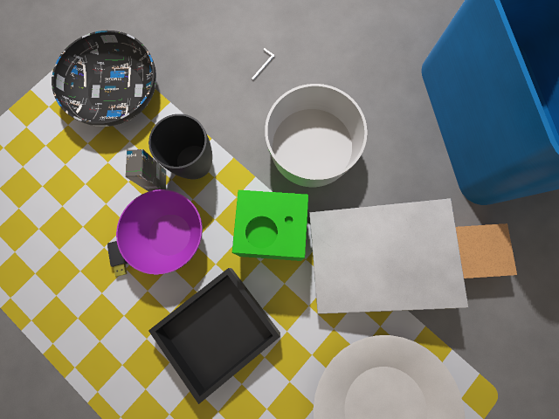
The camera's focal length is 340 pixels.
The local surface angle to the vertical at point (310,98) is 6°.
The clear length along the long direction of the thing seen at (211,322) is 0.09 m.
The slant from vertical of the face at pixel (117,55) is 55°.
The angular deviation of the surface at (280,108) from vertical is 6°.
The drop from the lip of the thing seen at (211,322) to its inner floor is 0.02 m.
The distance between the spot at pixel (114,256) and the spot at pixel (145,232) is 0.04 m.
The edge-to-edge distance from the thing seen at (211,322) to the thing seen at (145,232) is 0.03 m.
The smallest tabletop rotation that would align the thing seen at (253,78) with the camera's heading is 40°.
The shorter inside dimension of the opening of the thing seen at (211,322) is 0.08 m.
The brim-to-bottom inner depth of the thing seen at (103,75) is 0.03 m.
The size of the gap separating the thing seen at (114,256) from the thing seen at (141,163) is 0.06 m.
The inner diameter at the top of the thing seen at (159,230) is 0.09 m.
